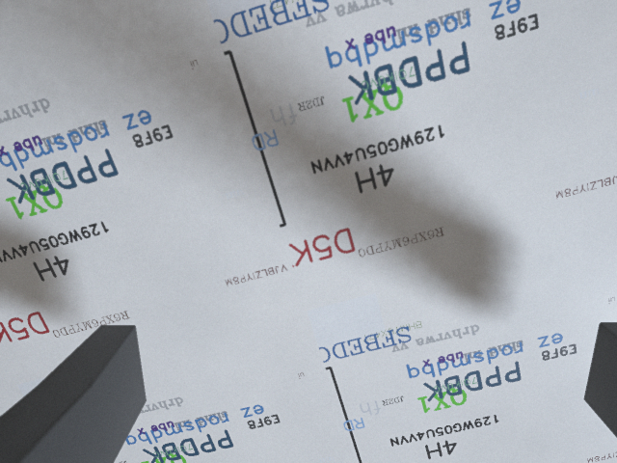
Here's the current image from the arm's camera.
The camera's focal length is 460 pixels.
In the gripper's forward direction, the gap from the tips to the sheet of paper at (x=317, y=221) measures 16 mm.
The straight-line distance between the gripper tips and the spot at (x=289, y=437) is 43 mm.
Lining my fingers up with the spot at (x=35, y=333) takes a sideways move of 83 mm left.
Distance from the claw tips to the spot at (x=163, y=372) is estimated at 56 mm.
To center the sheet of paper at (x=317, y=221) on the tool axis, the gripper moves 11 mm left and 28 mm up.
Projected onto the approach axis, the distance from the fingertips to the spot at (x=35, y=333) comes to 16 mm.
